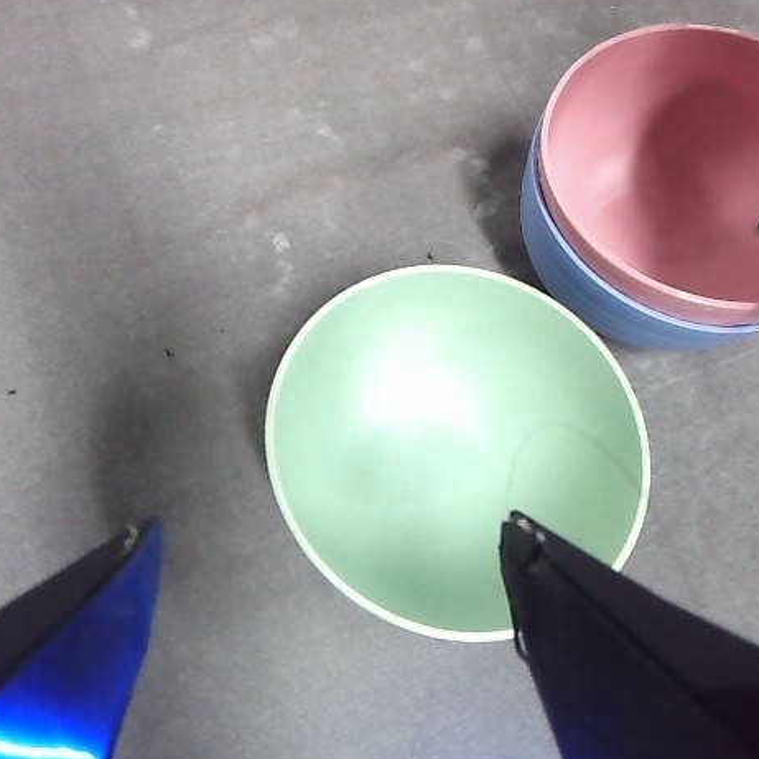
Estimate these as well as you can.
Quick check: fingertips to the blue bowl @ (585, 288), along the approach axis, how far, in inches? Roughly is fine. 8
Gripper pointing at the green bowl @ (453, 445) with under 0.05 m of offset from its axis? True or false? false
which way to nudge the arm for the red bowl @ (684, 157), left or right right
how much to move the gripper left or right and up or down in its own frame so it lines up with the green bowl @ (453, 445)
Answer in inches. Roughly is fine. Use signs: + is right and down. (2, 3)
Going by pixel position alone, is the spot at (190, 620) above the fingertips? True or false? false
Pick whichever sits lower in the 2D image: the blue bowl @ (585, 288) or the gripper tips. the gripper tips
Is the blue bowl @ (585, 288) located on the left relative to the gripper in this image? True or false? false
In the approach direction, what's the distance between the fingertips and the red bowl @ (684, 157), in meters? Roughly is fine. 0.30
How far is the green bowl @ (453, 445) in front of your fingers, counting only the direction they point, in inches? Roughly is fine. 8
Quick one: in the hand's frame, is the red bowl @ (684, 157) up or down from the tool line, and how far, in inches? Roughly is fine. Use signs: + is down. -2
